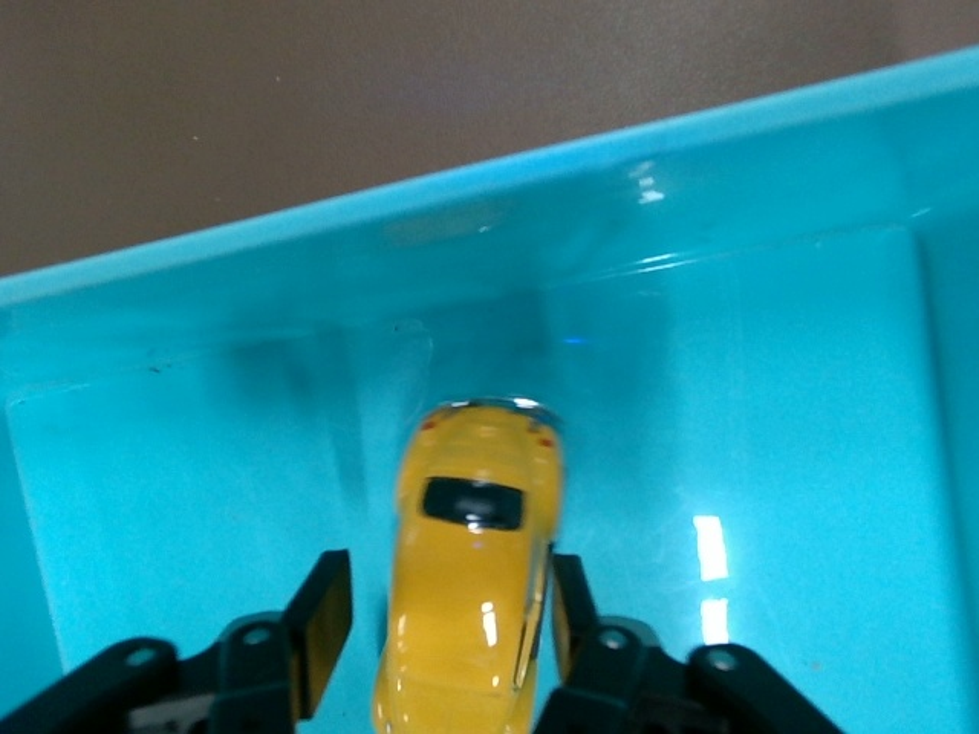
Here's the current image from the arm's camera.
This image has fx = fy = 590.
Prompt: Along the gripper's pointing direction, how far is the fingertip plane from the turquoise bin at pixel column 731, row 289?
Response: 0.012 meters

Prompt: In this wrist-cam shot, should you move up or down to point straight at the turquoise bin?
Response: Up

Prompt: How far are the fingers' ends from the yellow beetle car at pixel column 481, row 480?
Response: 0.043 meters

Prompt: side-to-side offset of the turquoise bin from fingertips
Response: 0.079 meters right

